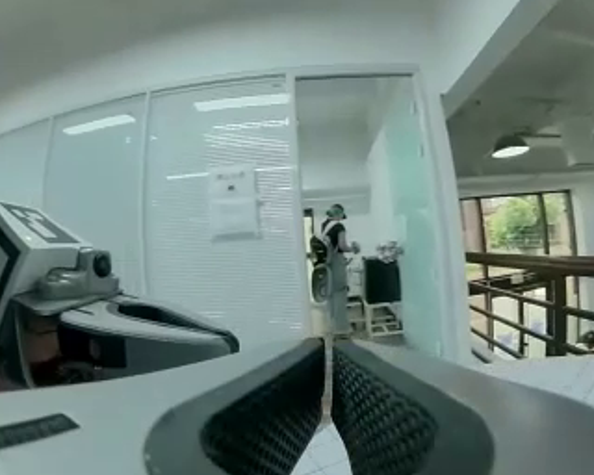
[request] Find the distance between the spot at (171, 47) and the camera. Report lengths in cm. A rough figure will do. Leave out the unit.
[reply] 190
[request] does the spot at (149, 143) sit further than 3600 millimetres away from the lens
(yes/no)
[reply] No.
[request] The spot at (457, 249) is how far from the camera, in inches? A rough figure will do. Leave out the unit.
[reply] 66
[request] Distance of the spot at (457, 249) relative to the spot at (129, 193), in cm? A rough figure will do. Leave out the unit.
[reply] 235
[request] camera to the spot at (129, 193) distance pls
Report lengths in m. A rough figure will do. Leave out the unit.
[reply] 1.93
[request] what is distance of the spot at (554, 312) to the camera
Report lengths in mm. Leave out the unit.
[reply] 954
